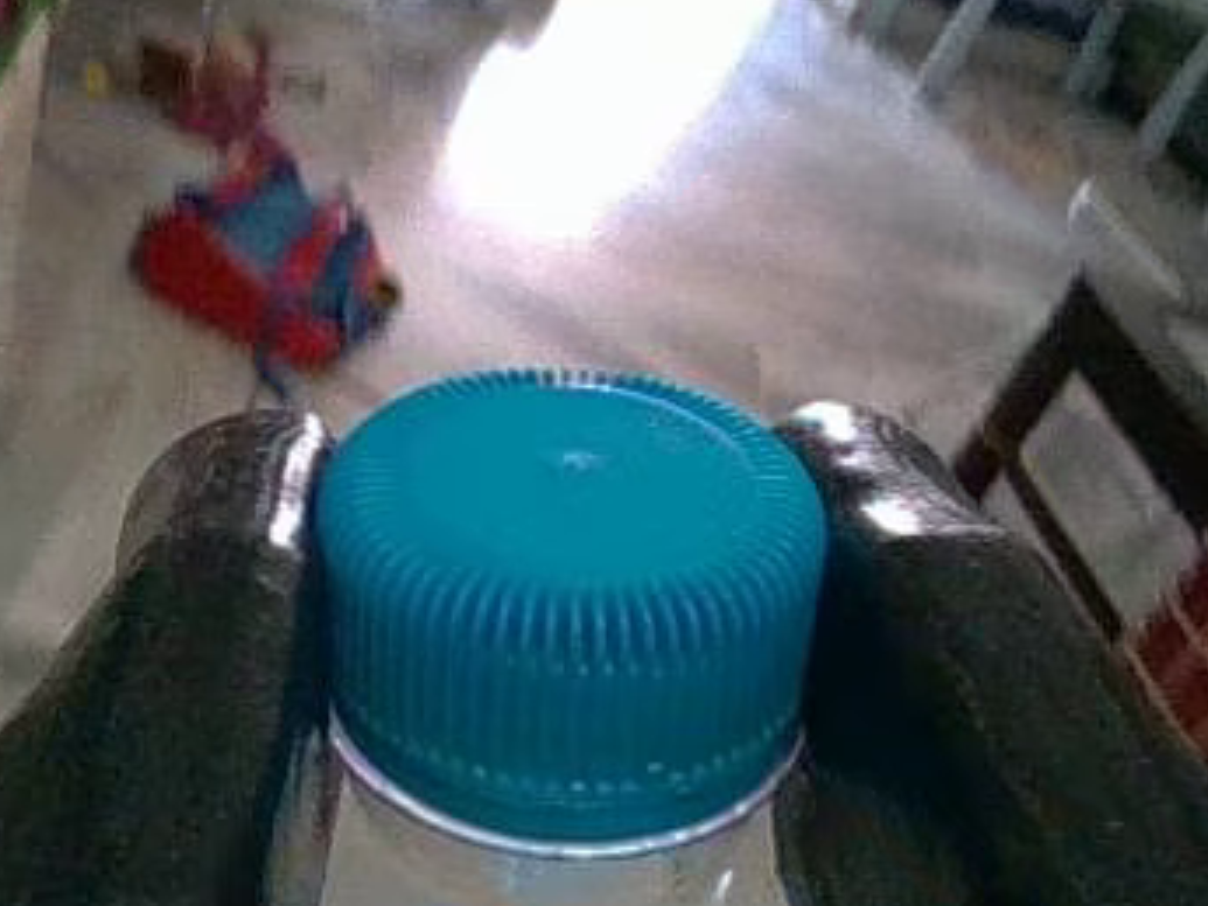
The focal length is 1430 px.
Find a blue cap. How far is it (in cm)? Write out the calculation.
Location: (575, 557)
Edge pixels: (330, 606), (814, 606)
Size in the image = 814 - 330 = 484 px
Physical size ≈ 2.6 cm
Depth = focal length · physical size / size in the image = 1430 · 2.6 / 484 = 7.7 cm
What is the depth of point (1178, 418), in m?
1.115
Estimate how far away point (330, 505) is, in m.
0.082
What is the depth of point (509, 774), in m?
0.074
